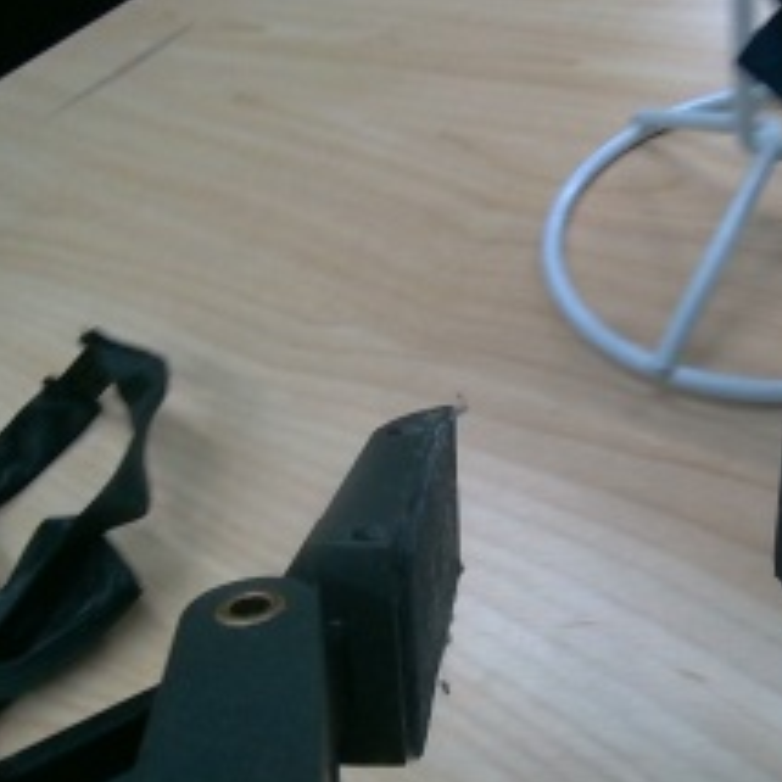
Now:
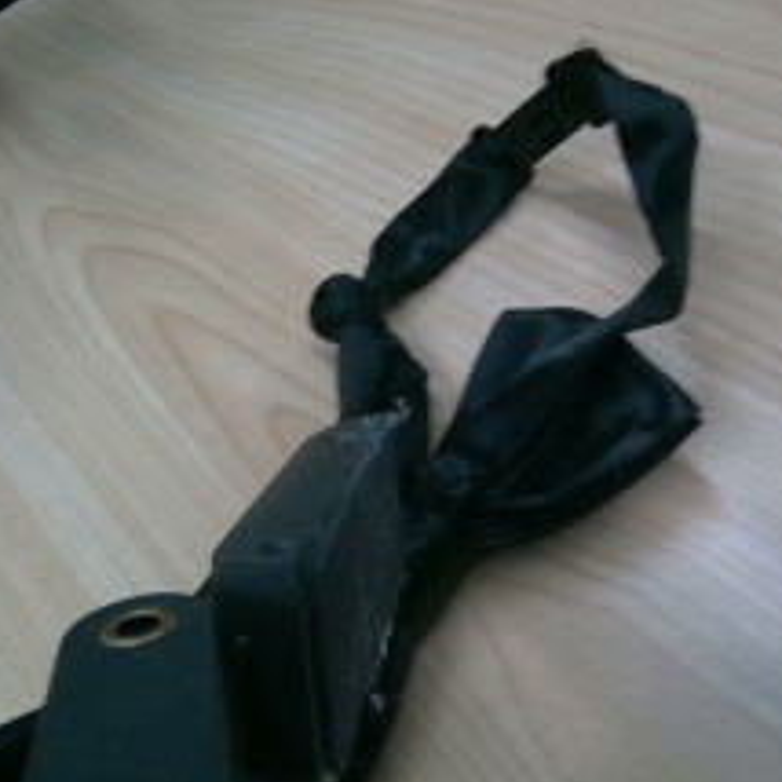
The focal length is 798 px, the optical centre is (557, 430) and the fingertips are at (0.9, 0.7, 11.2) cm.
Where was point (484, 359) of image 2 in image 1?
[23, 557]
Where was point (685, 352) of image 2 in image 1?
[176, 534]
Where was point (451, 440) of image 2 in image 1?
out of view
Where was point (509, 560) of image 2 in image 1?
[26, 706]
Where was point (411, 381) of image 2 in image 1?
out of view
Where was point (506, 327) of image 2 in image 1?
[41, 532]
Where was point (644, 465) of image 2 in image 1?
[100, 625]
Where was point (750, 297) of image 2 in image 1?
[228, 488]
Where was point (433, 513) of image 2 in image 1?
out of view
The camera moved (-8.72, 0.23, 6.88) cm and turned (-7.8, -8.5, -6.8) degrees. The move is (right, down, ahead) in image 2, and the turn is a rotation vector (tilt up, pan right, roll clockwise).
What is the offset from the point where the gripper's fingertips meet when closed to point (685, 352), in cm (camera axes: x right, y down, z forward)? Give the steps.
In image 1: (176, 534)
Lens distortion: small
With the camera's turn undone = (176, 534) rotated by (7.8, 8.5, 6.8) degrees = (311, 386)
Parallax in x = 311 − 685 = -374 px
Pixels from centre = 311 − 557 = -246 px
Depth = (focal length × move right − pixels from centre × move ahead) / parallax = (798 × (-8.72) − (-246) × 6.88) / (-374) = (-6958.56 − (-1692.48)) / (-374) = -5266.08 / (-374) = 14.1 cm
Right of the camera = (x − centre x) × depth / focal length = (685 − 557) × 14.1 / 798 = 2.3 cm
Down from the camera = (y − centre y) × depth / focal length = (352 − 430) × 14.1 / 798 = -1.4 cm
Offset = (right, down, depth) − fingertips = (2.3, -1.4, 14.1) − (0.9, 0.7, 11.2) = (1.4, -2.1, 2.9) cm
Between the fingers? no
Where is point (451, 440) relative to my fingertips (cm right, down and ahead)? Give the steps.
In image 1: out of view, so can't triangulate
Depth by eye ≈ 11.2 cm
Right of the camera = (x − centre x) × depth / focal length = (451 − 557) × 11.2 / 798 = -1.5 cm
Down from the camera = (y − centre y) × depth / focal length = (440 − 430) × 11.2 / 798 = 0.1 cm
Offset = (right, down, depth) − fingertips = (-1.5, 0.1, 11.2) − (0.9, 0.7, 11.2) = (-2.4, -0.6, 0.0) cm
Between the fingers? maybe
